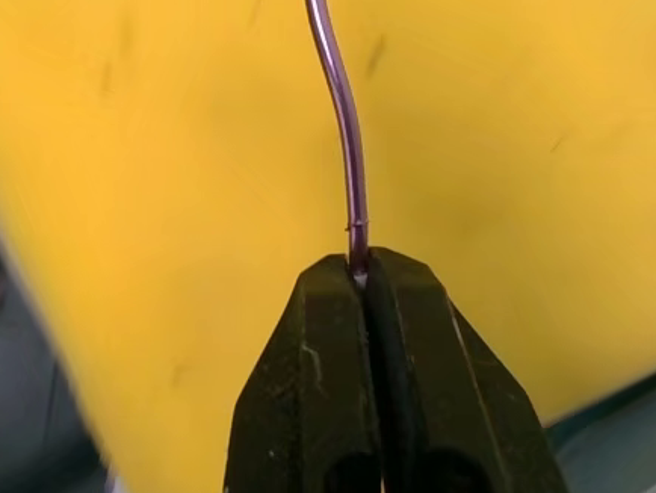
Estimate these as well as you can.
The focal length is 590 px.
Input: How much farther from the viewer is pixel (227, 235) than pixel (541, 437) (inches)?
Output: Just about 2.9 inches.
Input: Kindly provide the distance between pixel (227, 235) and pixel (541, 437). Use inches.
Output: My estimate is 3.5 inches.
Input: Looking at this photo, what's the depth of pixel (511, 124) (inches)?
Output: 5.4 inches or so.
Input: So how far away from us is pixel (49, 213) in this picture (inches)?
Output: Estimated at 5.4 inches.
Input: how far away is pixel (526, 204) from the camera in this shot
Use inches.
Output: 5.6 inches, roughly.
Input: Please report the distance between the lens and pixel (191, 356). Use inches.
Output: Looks like 5.6 inches.
